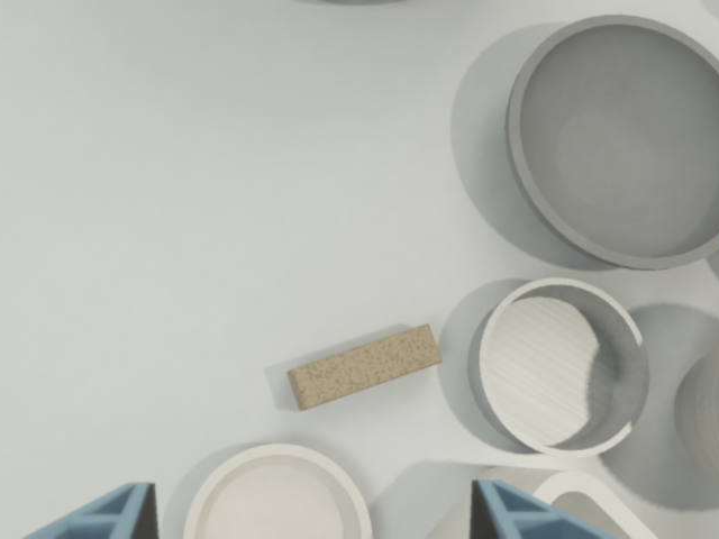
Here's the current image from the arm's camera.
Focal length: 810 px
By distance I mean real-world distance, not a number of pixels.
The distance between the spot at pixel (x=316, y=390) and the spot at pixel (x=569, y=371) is 11 cm.
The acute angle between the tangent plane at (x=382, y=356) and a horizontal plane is 0°.
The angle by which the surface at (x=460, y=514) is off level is 90°.
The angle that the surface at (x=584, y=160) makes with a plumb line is 90°.
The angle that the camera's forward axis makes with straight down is 18°.
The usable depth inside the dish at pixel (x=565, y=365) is 2 cm.
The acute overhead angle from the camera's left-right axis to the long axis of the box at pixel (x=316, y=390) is 20°.
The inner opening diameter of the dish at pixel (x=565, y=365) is 7 cm.
